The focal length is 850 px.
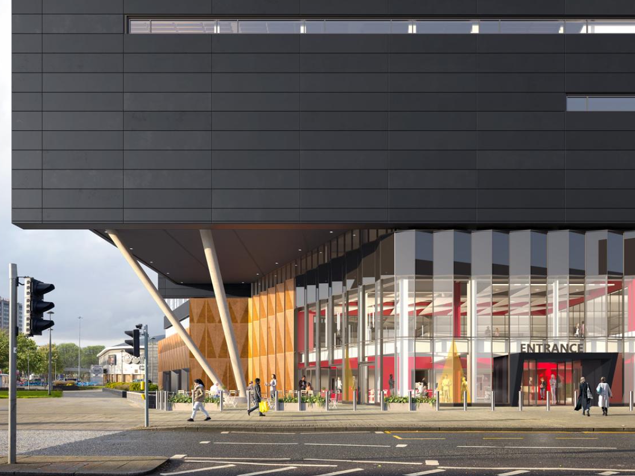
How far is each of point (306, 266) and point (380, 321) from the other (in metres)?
14.0

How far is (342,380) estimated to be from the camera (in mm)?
47850

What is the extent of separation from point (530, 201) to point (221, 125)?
50.1ft

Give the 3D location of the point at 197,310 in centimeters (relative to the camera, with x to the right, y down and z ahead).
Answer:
(-1034, 624, 7409)

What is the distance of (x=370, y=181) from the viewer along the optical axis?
41.0 meters

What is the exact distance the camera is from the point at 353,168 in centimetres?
4116

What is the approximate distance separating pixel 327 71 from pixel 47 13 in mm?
13991

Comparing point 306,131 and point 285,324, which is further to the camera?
point 285,324

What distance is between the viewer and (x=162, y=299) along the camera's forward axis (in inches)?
1847

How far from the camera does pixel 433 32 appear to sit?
4197cm

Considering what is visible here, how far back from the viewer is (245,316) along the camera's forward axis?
243 ft

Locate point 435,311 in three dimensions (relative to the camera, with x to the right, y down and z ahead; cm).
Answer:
(565, 354, 4078)

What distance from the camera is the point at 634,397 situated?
132 feet

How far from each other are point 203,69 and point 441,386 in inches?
755

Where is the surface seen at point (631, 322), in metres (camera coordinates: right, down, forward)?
(15.02, 4.06, 40.54)

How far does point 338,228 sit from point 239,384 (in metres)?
10.0

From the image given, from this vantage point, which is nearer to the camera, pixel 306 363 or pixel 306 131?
pixel 306 131

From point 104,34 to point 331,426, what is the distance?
81.2ft

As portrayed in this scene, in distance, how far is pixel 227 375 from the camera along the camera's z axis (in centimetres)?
7352

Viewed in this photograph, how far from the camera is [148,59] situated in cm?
4194

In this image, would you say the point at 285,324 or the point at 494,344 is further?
the point at 285,324
